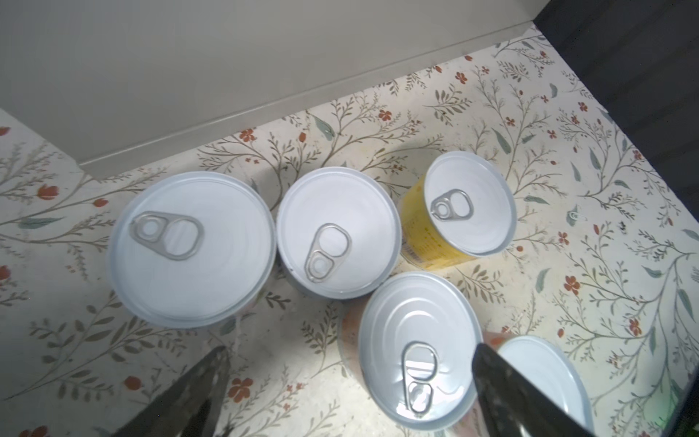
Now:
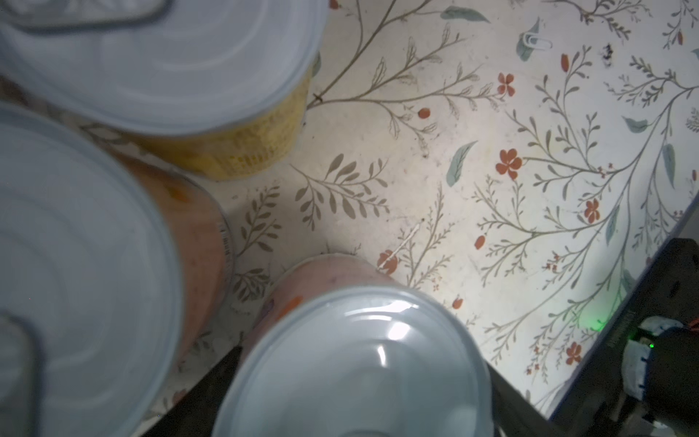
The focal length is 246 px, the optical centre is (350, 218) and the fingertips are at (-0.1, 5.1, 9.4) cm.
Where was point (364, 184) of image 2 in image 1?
[491, 283]
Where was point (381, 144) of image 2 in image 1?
[498, 262]
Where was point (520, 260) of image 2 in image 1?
[589, 351]
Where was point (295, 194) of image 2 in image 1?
[457, 282]
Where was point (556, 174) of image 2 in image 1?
[603, 297]
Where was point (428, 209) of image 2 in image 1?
[527, 305]
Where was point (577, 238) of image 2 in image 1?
[628, 345]
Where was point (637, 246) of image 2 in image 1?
[677, 361]
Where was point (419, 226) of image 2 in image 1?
[522, 314]
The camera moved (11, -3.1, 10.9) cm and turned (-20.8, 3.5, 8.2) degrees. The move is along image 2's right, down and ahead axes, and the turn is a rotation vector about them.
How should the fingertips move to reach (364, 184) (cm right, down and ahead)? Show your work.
Match in image 1: (491, 283)
Lens distortion: small
Without the rotation = (491, 283) rotated by (20.8, -3.5, -8.2) degrees = (471, 173)
Shift in x = 471 - 364 = 107 px
Pixels from centre = 471 - 350 = 121 px
Depth = (focal length * move right - pixels from centre * move ahead) / shift = (246 * 11 - 121 * 10.9) / 107 = (2706 - 1318.9) / 107 = 1387.1 / 107 = 13.0 cm
Right of the camera = (x - centre x) * depth / focal length = (364 - 350) * 13.0 / 246 = 0.7 cm
Down from the camera = (y - centre y) * depth / focal length = (184 - 218) * 13.0 / 246 = -1.8 cm
Offset = (right, down, depth) - fingertips = (0.7, -1.8, 13.0) - (-0.1, 5.1, 9.4) = (0.8, -6.9, 3.6) cm
Would closing now pinch that exact spot? no
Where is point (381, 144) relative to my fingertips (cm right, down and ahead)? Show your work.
Match in image 1: (498, 262)
Lens distortion: small
Without the rotation = (498, 262) rotated by (20.8, -3.5, -8.2) degrees = (479, 152)
Shift in x = 479 - 381 = 98 px
Pixels from centre = 479 - 350 = 129 px
Depth = (focal length * move right - pixels from centre * move ahead) / shift = (246 * 11 - 129 * 10.9) / 98 = (2706 - 1406.1) / 98 = 1299.9 / 98 = 13.3 cm
Right of the camera: about 1.7 cm
Down from the camera: about -3.8 cm
Offset = (right, down, depth) - fingertips = (1.7, -3.8, 13.3) - (-0.1, 5.1, 9.4) = (1.8, -8.9, 3.9) cm
Would closing now pinch that exact spot? no
